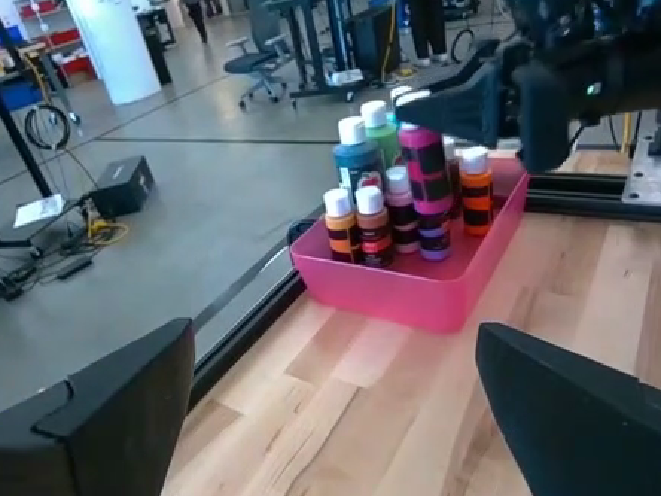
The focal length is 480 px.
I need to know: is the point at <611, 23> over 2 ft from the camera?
No
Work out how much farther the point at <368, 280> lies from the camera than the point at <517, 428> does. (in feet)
The offset in depth of the point at <368, 280> relative to the point at <517, 428> is 1.2 ft.
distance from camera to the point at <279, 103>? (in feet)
From the viewpoint of this photo, the point at <279, 103> is 14.9 ft away.
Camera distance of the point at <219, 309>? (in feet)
The distance between the lens and the point at <219, 309> is 6.6 ft.
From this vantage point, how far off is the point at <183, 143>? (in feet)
The distance from the camera to the point at <183, 143> comes out to 13.4 ft.
